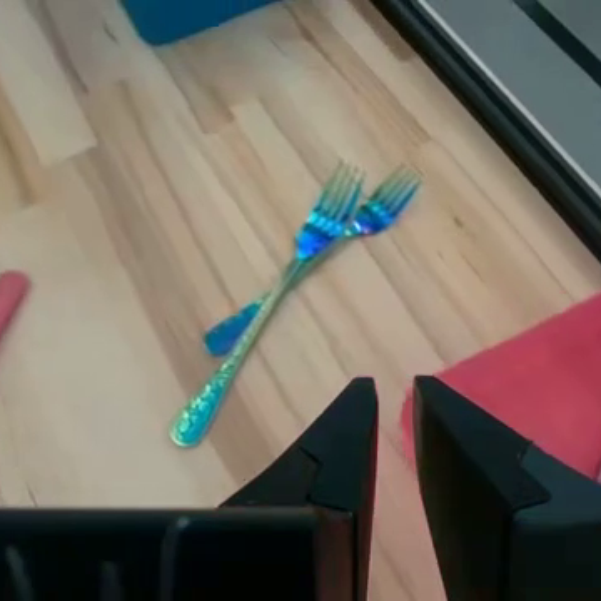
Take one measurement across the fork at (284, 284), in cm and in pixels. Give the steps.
Physical size ≈ 21.8 cm
Edge pixels: (183, 444), (358, 170)
Size in pixels = √((358 − 183)² + (444 − 170)²) = 325 px
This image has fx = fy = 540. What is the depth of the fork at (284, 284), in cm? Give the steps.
Depth = focal length × physical size / size in pixels = 540 × 21.8 / 325 = 36.2 cm
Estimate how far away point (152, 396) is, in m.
0.32
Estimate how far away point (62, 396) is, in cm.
31.9
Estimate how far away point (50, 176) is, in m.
0.38
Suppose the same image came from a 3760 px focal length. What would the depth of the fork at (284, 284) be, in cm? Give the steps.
Depth = focal length × physical size / size in pixels = 3760 × 21.8 / 325 = 252.2 cm
